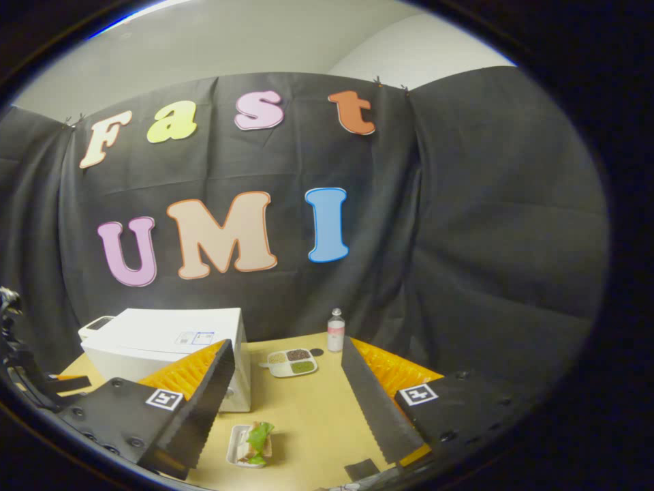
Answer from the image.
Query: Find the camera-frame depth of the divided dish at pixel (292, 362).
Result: Close to 63.0 centimeters.
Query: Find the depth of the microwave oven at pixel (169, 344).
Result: Close to 34.4 centimeters.
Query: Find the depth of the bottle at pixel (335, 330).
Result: Close to 69.6 centimeters.
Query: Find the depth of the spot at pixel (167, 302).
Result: Close to 61.7 centimeters.
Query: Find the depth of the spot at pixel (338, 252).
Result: Close to 82.0 centimeters.
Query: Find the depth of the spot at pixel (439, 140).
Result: Close to 71.1 centimeters.
